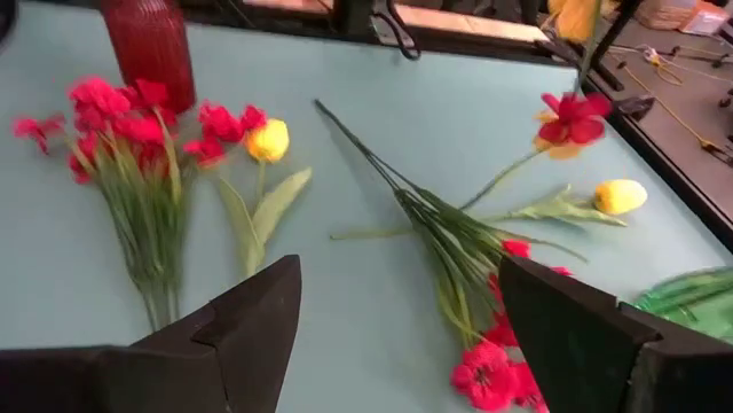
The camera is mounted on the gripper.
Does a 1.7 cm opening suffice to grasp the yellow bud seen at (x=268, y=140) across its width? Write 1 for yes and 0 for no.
0
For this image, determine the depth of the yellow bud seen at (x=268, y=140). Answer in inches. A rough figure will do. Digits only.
13
